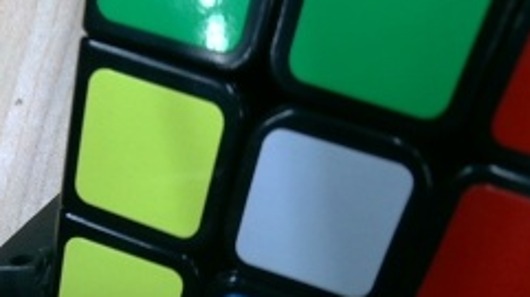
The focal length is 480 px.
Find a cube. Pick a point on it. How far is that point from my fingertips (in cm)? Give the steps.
Where the fingertips would meet: pixel (311, 222), depth ~ 11.2 cm
Cube: pixel (319, 214), depth ~ 4.4 cm
Ahead = object depth - fingertip depth = 4.4 - 11.2 = -6.8 cm
Right of the fingertips ~ -0.5 cm
Down from the fingertips ~ -0.2 cm
Distance = sqrt(ahead**2 + right**2 + down**2) = sqrt((-6.8)**2 + (-0.5)**2 + (-0.2)**2) = 6.8 cm
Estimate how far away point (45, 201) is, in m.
0.11
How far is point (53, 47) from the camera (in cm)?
12.3
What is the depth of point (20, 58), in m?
0.12
